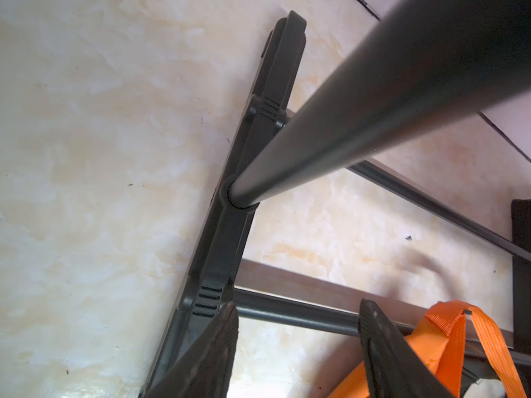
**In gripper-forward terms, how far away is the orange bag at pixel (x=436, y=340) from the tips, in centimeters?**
7.6 centimeters

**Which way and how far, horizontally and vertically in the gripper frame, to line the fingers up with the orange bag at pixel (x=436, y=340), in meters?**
right by 0.143 meters; down by 0.143 meters

